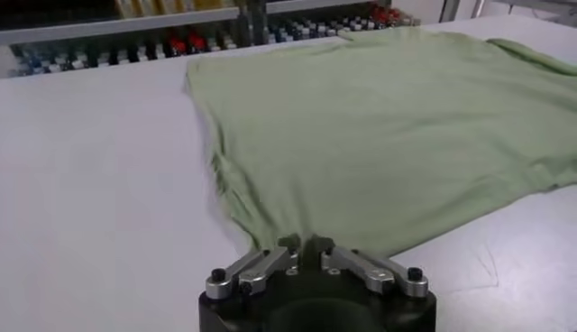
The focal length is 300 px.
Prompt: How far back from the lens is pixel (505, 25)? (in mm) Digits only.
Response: 693

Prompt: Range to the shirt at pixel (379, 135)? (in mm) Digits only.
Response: 345

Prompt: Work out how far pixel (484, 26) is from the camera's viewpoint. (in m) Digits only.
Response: 0.694

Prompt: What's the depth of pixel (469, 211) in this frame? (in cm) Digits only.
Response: 25.7

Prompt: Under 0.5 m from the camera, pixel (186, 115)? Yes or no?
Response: yes

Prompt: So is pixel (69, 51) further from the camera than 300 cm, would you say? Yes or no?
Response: no

